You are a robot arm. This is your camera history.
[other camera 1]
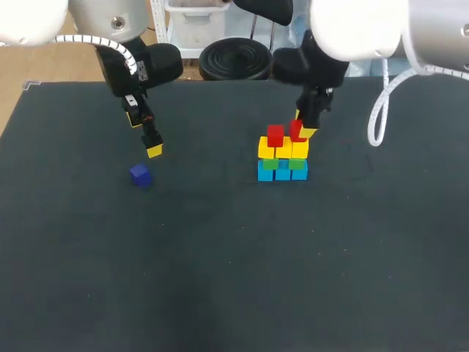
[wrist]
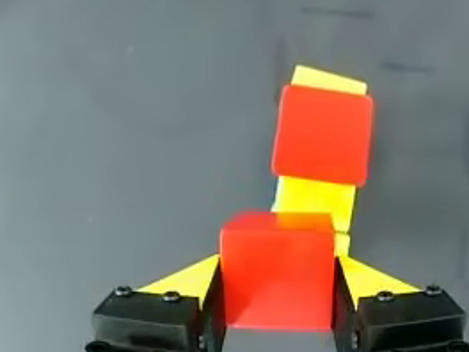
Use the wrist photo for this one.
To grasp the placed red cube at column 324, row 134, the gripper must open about 1.2 inches.
